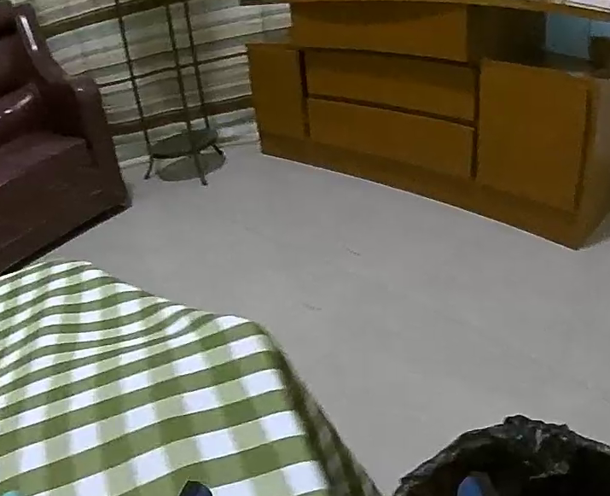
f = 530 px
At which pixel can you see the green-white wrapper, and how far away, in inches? Not found
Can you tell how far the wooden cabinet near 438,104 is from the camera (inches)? 55.3
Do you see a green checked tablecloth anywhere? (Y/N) Y
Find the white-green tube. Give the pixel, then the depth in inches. Not visible
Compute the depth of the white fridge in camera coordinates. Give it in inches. Not found
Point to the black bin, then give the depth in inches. 609,471, 10.5 inches
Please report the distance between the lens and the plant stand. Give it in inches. 80.1
